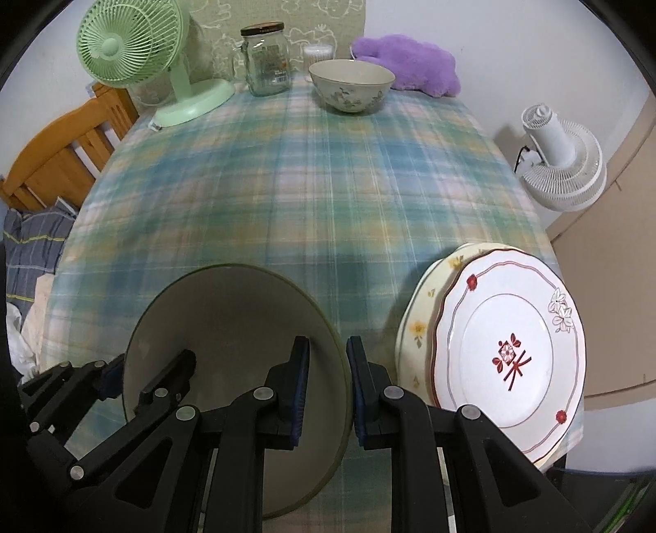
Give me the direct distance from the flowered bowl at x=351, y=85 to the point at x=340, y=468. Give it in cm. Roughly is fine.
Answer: 40
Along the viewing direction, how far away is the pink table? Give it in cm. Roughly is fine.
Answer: Not in the image.
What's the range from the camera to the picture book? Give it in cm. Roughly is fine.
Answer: No picture book in this image.
